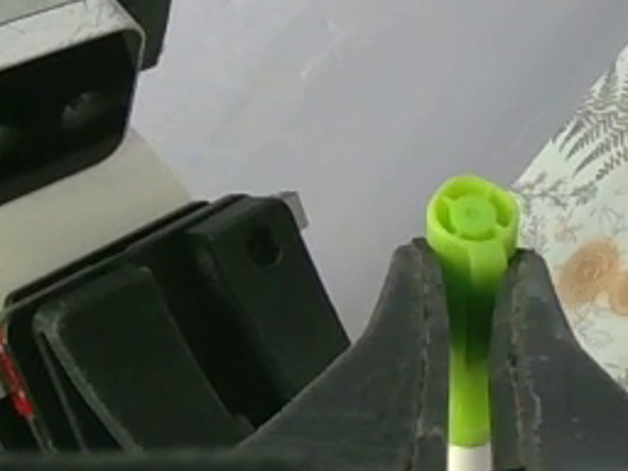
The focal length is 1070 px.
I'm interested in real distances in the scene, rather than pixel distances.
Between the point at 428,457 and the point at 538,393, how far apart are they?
1.6 cm

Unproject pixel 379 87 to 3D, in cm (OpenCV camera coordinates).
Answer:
(4.6, -10.0, 71.0)

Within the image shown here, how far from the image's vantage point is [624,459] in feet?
0.258

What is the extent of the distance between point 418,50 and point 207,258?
0.510m

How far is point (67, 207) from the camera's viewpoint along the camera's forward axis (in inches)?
9.03

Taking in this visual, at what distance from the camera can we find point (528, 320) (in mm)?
112

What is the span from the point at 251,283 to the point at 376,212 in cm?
52.5

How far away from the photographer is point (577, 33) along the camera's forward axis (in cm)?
73.5

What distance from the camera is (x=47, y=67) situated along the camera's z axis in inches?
7.81

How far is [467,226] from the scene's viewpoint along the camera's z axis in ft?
0.423

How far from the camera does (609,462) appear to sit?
0.078 metres

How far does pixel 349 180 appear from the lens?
0.729 m

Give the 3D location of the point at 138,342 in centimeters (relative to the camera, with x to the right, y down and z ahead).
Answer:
(-3.2, 2.0, 20.9)

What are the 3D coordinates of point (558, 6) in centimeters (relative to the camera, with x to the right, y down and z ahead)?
(17.2, -16.1, 72.3)

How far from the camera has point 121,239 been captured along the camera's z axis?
23.1 centimetres
